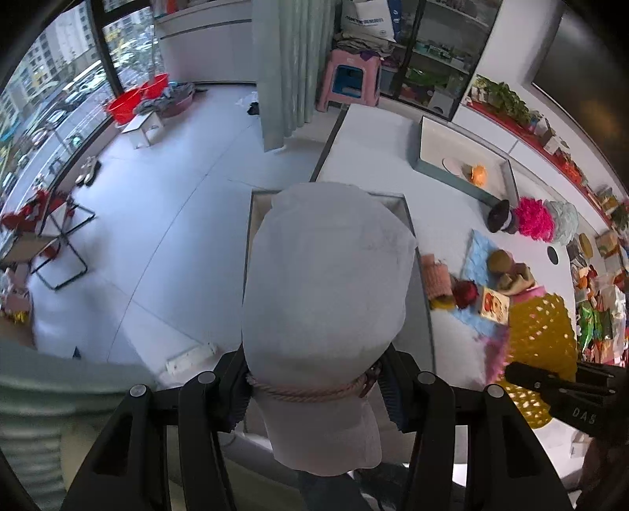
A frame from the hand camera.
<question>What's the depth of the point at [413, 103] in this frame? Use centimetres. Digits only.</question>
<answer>140</answer>
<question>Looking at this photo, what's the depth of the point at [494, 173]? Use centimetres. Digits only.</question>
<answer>49</answer>
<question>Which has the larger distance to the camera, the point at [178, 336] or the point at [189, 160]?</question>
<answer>point at [189, 160]</answer>
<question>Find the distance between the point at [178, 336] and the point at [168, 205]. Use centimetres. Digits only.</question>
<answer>66</answer>
